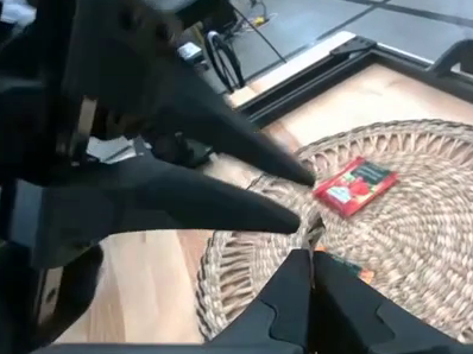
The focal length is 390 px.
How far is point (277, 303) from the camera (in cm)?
7.3
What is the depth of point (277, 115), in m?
0.602
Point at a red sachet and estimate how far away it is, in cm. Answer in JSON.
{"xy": [363, 181], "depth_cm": 42.6}
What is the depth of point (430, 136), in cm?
44.4
